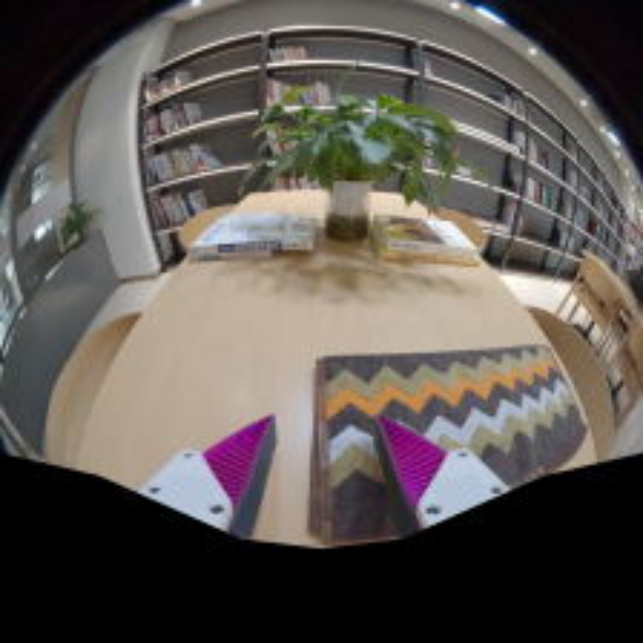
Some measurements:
Measured in 3D, the distance from the spot at pixel (417, 254) to the spot at pixel (159, 443) is 0.50 m.
Comparing the spot at pixel (127, 279) with the spot at pixel (239, 231), the nearer to the camera is the spot at pixel (239, 231).
The spot at pixel (274, 231) and the spot at pixel (239, 231) are 0.08 m apart.
The segment joining the spot at pixel (127, 279) and the spot at pixel (185, 500) has a length of 2.69 m.
Between the spot at pixel (159, 443) and the spot at pixel (417, 254), the greater distance from the camera belongs to the spot at pixel (417, 254).
